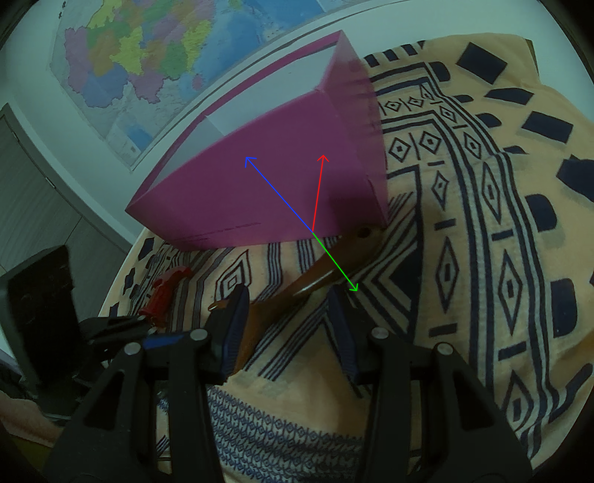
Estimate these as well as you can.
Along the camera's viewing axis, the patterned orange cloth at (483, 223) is one hundred four millimetres out.
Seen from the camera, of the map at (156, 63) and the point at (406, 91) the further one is the map at (156, 63).
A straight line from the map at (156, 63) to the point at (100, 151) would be five hundred fifty-eight millimetres long.
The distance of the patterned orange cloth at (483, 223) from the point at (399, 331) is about eighty-five millimetres.
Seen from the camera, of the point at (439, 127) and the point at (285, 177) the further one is the point at (439, 127).
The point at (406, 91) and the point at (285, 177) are two hundred fifty-seven millimetres apart.
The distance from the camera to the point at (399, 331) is one hundred three millimetres.
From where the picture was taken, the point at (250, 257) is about two hundred thirteen millimetres away.
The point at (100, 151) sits six hundred thirty-one millimetres from the camera.
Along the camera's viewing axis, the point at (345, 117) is one hundred millimetres out.
